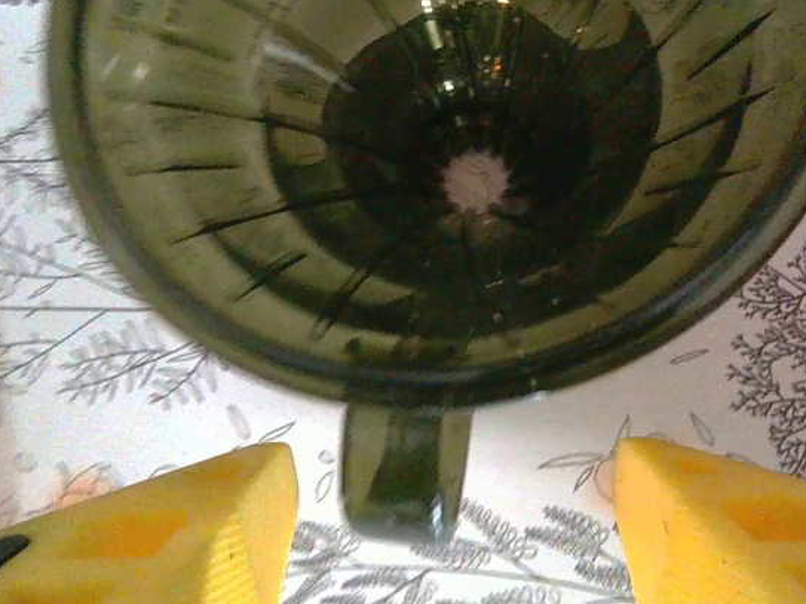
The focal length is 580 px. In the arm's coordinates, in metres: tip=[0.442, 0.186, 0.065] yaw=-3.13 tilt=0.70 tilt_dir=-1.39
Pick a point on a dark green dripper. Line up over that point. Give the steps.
Dark green dripper: at (459, 129)
Going straight down, the gripper lands at: (455, 468)
Offset right in the image: about -0.001 m
Offset up in the image: about 0.074 m
Image right, in the arm's axes = (cos(yaw), sin(yaw)) = (cos(-3.13), sin(-3.13)) = (-1.000, -0.012)
Image up, in the arm's axes = (-sin(yaw), cos(yaw)) = (0.012, -1.000)
Move = offset right * image right + offset up * image up = -0.001 * (-1.000, -0.012) + 0.074 * (0.012, -1.000) = (0.002, -0.074) m
Target = tip + move = (0.442, 0.186) + (0.002, -0.074) = (0.444, 0.112) m
Distance to move = sqrt(0.002^2 + (-0.074)^2) = 0.074 m
Lined up to begin with (within 0.02 m)? 0.074 >= 0.02, so no
